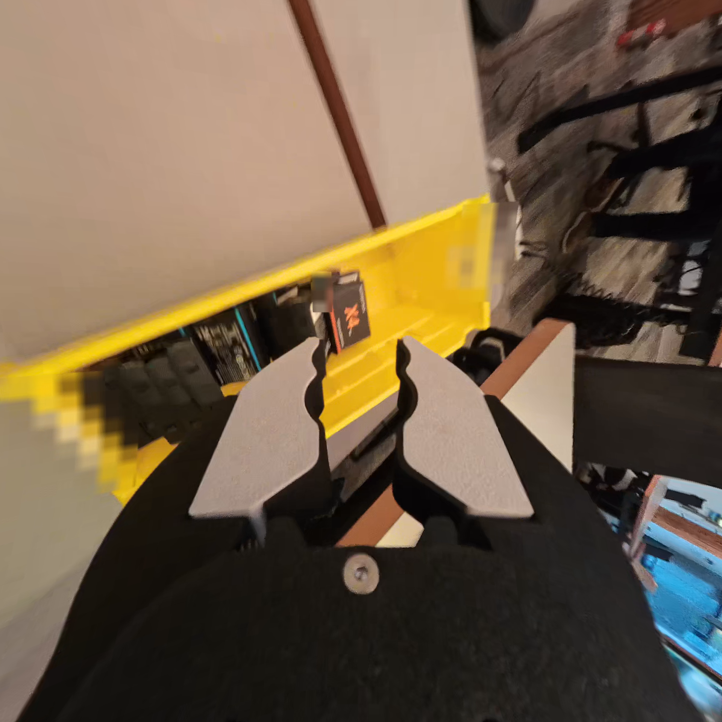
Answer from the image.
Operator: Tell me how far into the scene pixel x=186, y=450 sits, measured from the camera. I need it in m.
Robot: 0.075 m.
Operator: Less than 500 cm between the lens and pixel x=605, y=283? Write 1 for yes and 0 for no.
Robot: 1
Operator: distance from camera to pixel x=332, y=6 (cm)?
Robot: 21.5 cm.
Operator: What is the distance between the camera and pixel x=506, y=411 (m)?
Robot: 0.087 m.
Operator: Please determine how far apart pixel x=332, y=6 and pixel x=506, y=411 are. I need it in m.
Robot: 0.301 m.
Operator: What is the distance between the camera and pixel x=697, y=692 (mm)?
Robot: 3946 mm.
